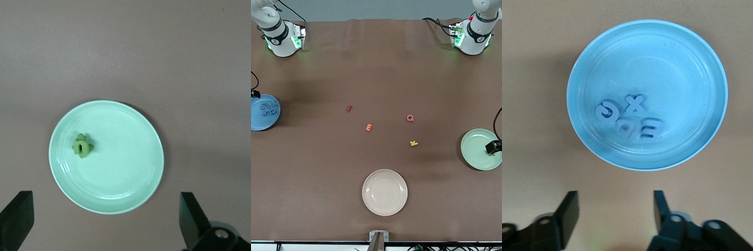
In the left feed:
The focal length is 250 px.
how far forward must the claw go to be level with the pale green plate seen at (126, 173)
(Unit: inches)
roughly 10.8 inches
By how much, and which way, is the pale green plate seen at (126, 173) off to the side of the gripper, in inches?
right by 0.7 inches
